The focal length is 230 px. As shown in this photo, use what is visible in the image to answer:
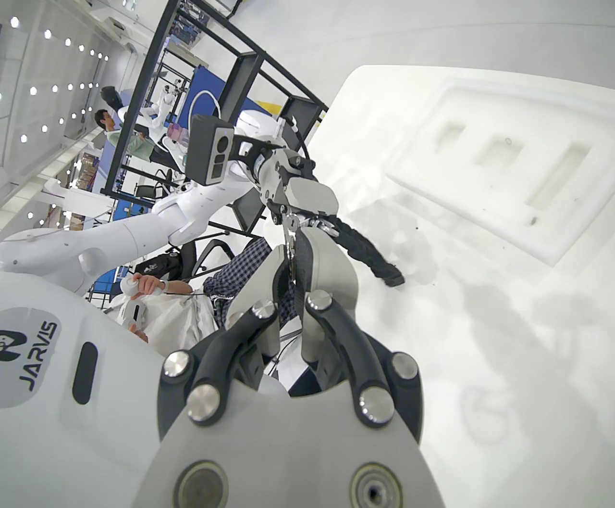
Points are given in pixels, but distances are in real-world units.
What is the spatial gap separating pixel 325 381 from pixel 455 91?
529 millimetres

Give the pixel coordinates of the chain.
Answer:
[365, 252]

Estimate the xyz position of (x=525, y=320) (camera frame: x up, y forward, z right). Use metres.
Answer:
(-0.105, 0.286, 0.315)

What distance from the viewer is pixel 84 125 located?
4.977 metres

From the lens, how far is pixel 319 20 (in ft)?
6.743

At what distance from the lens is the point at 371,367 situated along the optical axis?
6.5cm

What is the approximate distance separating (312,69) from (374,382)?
2461 mm

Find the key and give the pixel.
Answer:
(289,240)

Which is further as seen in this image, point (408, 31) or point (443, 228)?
point (408, 31)

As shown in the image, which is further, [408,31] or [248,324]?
[408,31]

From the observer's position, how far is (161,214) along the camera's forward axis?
0.479 metres

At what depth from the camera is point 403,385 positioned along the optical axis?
65mm

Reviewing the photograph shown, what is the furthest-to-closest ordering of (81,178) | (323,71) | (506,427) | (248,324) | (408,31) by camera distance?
(81,178)
(323,71)
(408,31)
(506,427)
(248,324)

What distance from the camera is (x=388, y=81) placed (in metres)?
0.543

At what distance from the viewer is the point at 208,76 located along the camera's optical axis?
1.646 meters

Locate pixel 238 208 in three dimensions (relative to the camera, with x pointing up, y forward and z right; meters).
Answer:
(0.227, 1.496, -0.384)

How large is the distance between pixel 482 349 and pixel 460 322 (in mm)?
46

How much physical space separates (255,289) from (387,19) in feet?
7.047

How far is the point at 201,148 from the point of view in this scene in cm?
23.5
